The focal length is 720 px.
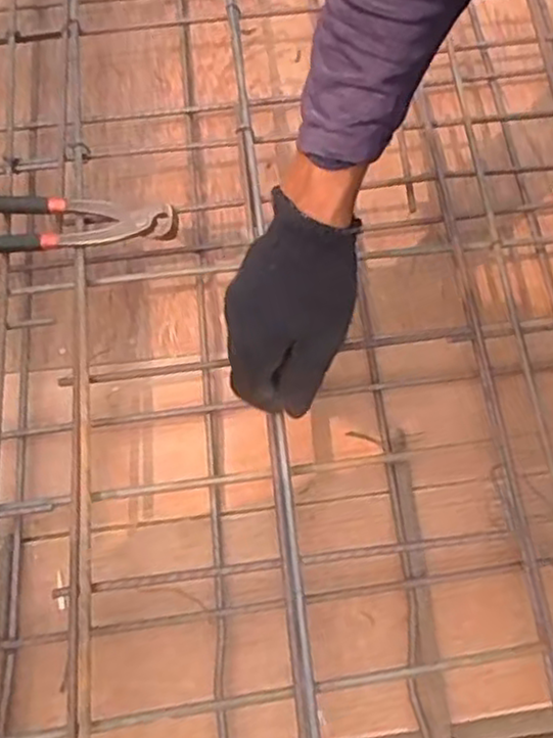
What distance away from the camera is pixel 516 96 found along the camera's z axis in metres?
0.698

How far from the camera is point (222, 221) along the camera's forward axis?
26.20 inches

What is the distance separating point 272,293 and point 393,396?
0.582ft

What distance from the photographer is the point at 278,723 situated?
0.545 m

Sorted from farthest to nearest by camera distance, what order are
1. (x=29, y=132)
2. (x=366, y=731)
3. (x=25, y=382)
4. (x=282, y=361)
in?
(x=29, y=132) > (x=25, y=382) > (x=366, y=731) > (x=282, y=361)

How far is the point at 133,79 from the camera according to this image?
2.371 feet

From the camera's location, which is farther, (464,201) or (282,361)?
(464,201)

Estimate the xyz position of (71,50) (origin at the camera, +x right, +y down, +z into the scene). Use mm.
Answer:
(-194, -306, 678)

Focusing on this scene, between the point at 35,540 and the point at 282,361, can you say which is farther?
the point at 35,540

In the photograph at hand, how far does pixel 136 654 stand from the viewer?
21.95 inches

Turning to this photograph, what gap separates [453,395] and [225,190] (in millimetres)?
285

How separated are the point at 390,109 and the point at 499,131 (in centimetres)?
31.6

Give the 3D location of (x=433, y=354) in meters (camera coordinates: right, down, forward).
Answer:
(0.134, -0.015, 0.603)

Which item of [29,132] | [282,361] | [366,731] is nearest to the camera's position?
[282,361]

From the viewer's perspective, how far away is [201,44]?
2.360 ft

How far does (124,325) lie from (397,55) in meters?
0.350

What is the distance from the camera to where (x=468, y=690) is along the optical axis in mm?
534

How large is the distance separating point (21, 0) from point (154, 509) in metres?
0.546

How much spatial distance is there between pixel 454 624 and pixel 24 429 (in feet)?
1.183

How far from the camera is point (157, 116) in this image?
2.264ft

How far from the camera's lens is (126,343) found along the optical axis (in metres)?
0.636

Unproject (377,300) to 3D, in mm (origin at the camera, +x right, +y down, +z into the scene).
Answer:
(94, -66, 653)
